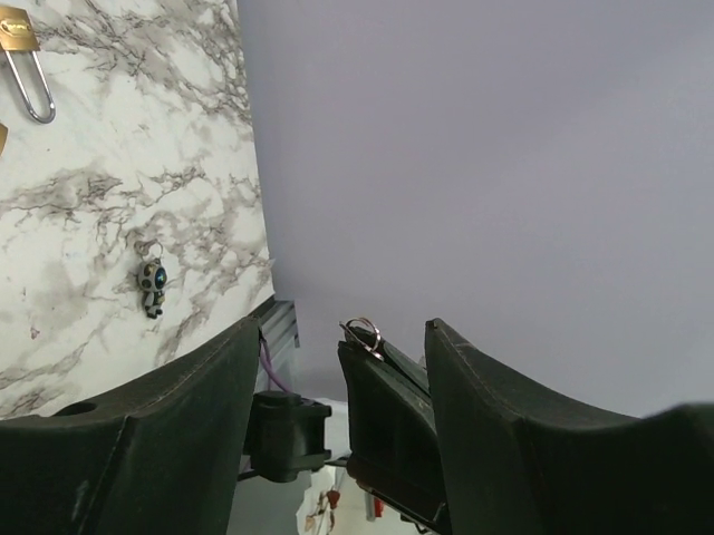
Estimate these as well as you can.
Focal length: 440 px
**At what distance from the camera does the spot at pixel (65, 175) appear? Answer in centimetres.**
About 33.9 centimetres.

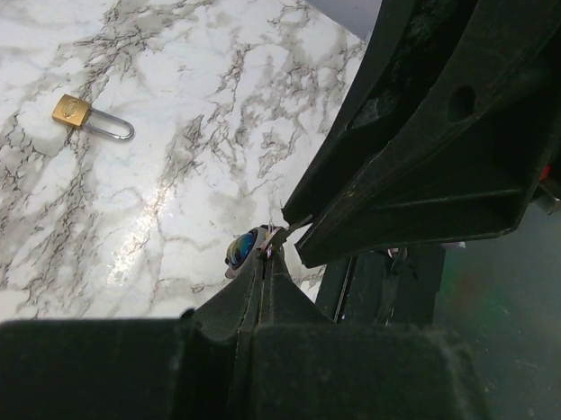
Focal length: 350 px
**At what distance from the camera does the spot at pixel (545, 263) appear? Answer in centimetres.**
About 55.9 centimetres.

